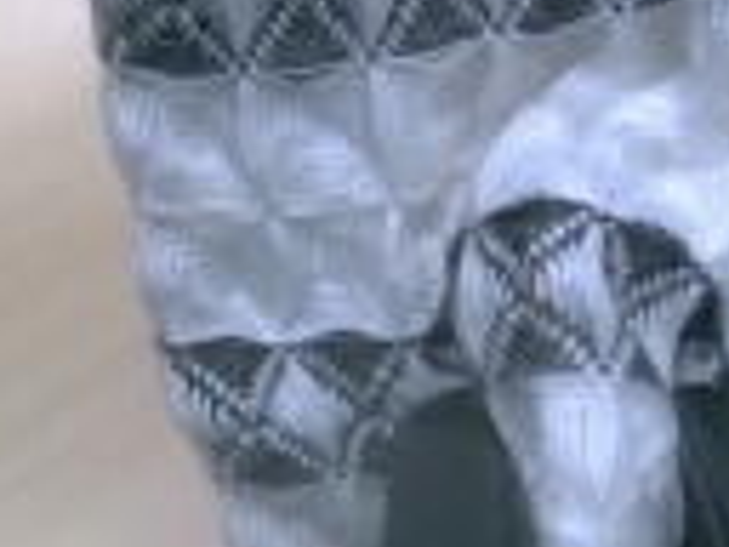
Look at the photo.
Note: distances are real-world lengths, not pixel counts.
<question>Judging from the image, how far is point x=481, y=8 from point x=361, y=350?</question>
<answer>2.9 centimeters</answer>
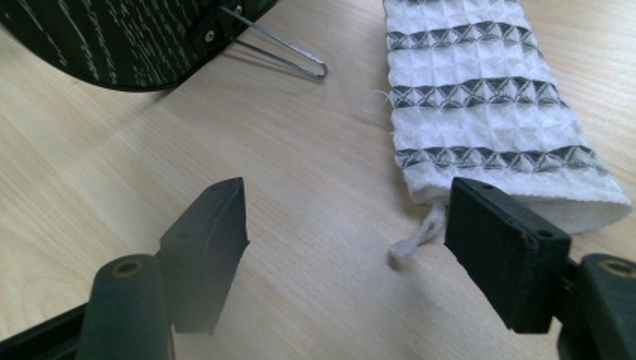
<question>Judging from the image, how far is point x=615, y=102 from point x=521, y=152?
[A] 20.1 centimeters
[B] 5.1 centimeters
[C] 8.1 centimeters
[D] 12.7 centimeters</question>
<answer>C</answer>
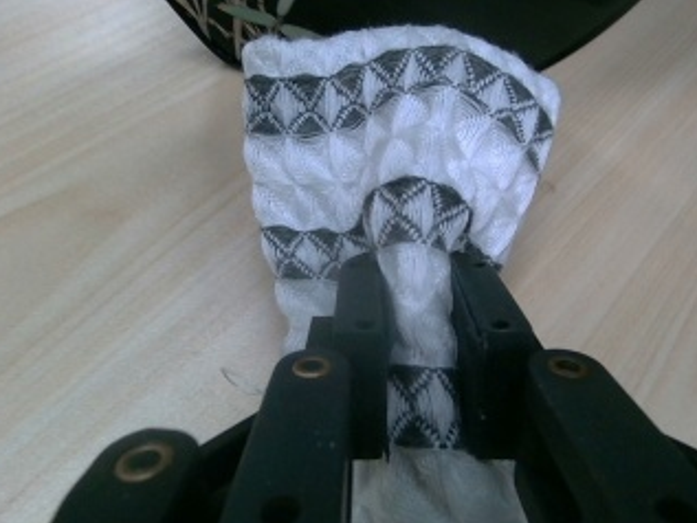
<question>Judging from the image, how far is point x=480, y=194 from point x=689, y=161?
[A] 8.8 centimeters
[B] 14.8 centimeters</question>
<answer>B</answer>
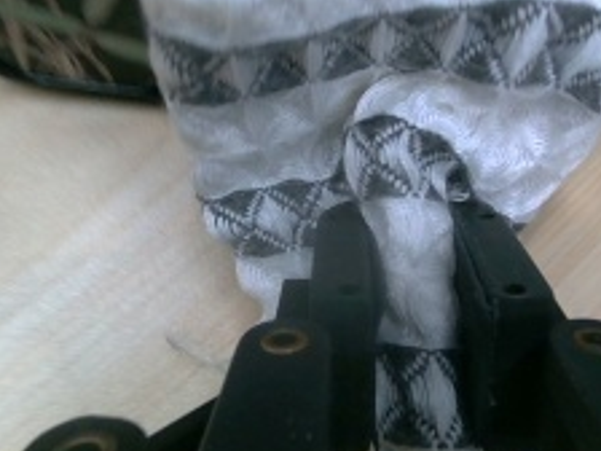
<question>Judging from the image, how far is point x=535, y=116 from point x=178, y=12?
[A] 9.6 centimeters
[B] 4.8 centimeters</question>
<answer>B</answer>
